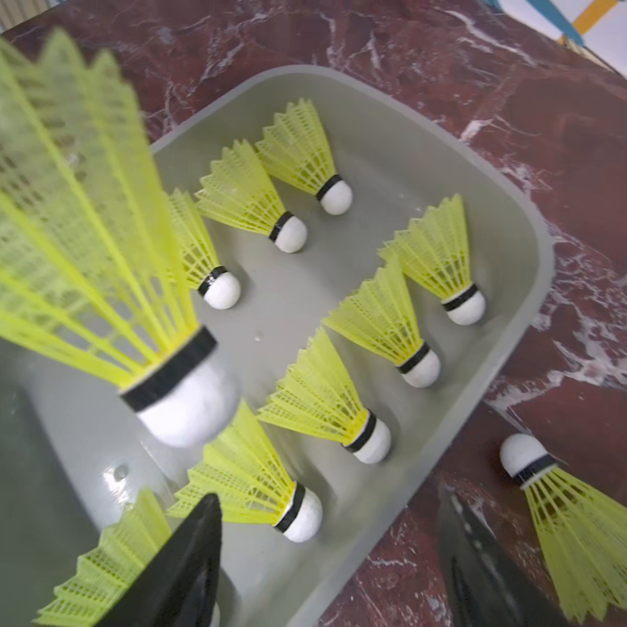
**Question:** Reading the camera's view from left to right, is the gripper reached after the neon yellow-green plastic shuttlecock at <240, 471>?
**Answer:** yes

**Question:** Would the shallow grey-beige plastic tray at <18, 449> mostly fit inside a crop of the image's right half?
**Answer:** no

